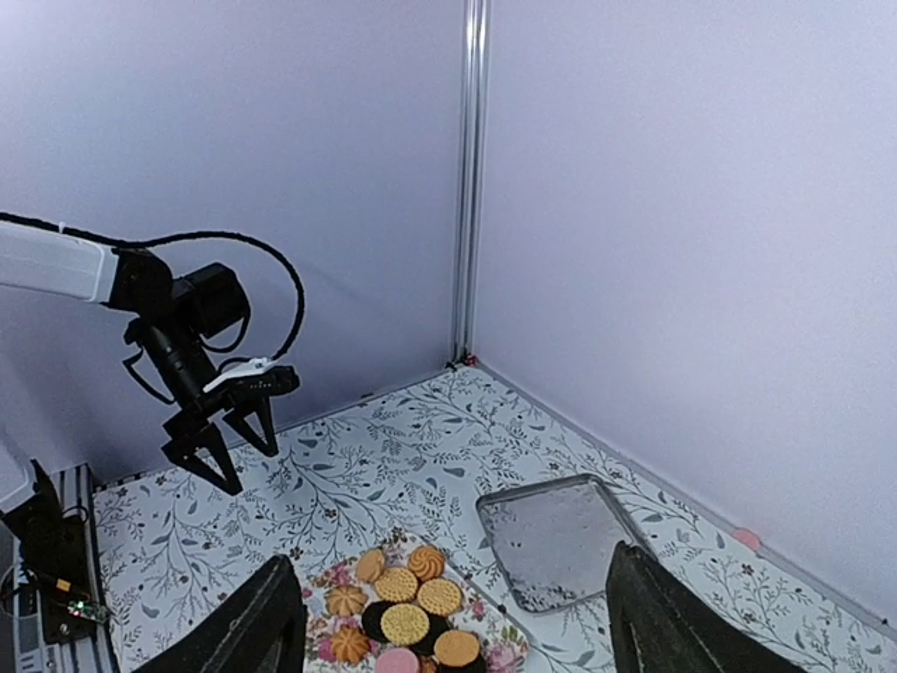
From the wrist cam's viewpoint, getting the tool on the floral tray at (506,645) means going down.
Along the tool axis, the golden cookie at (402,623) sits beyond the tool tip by 18.8 centimeters.
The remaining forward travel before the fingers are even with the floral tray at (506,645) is 17.4 centimeters.
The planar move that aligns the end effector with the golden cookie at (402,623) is 4.7 centimeters left and 34.4 centimeters down.
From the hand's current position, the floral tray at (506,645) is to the right.
